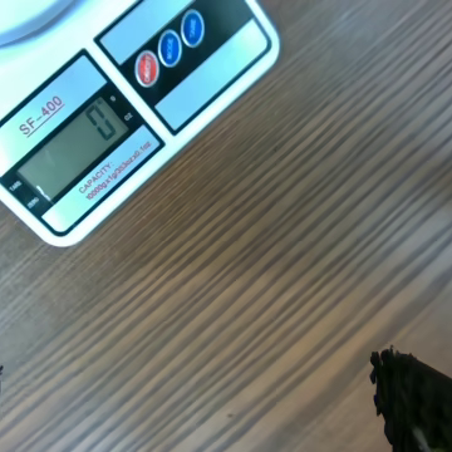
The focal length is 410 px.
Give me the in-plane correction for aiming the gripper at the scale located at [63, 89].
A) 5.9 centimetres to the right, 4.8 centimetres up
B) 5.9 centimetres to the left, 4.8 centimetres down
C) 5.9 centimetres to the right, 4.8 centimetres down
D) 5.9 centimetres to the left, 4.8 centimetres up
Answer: D)
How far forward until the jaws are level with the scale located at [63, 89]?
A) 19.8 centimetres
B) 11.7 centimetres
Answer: B)
